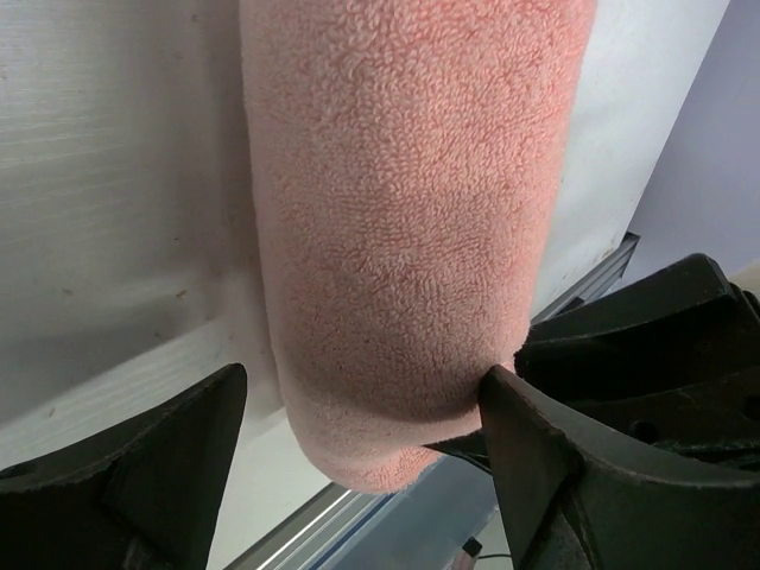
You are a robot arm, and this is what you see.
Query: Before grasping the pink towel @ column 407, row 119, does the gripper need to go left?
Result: no
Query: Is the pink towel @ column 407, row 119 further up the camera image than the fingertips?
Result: yes
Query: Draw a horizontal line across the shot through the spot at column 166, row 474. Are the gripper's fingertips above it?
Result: yes
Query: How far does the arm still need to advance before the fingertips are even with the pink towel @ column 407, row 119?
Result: approximately 0.6 centimetres
